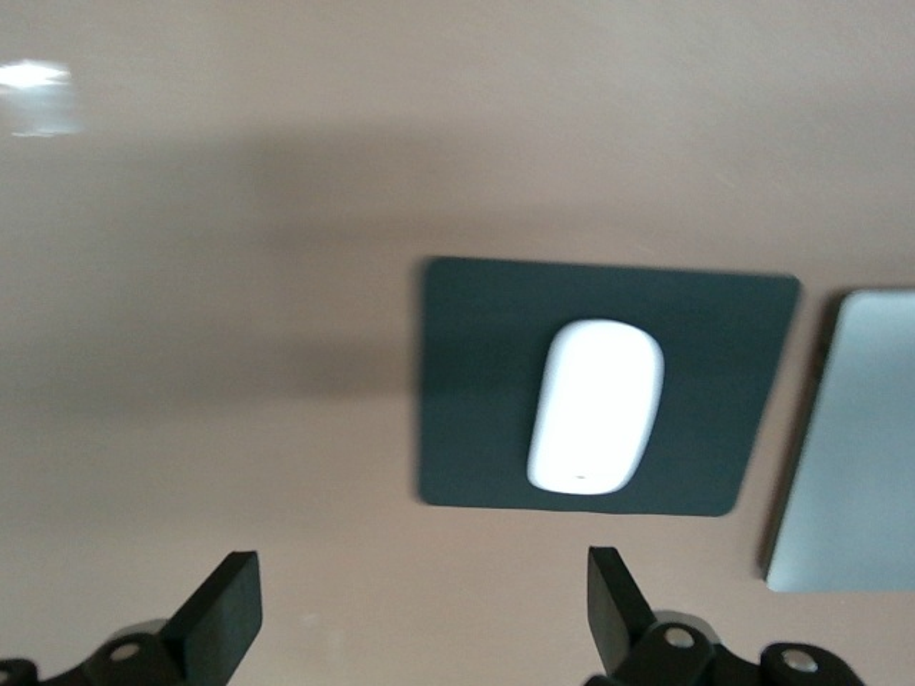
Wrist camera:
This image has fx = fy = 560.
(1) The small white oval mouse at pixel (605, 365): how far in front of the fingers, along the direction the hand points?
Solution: 13 cm.
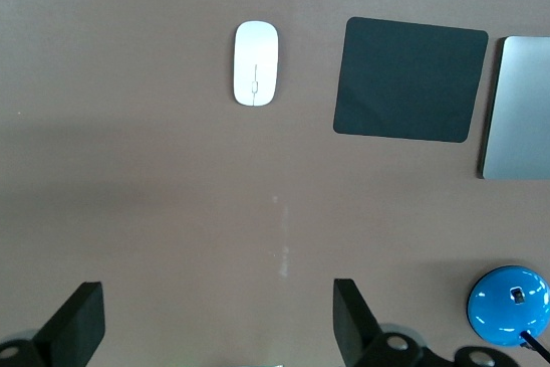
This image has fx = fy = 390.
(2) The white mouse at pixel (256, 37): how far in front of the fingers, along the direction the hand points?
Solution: 37 cm.
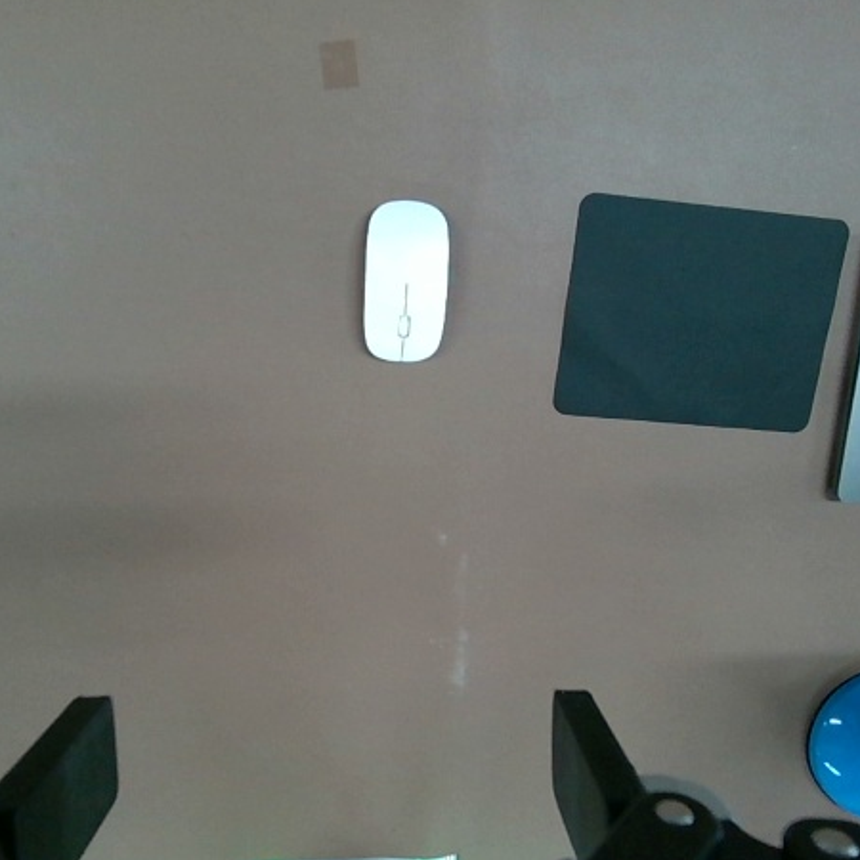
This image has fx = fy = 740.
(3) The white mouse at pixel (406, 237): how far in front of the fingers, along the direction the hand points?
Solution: 37 cm.
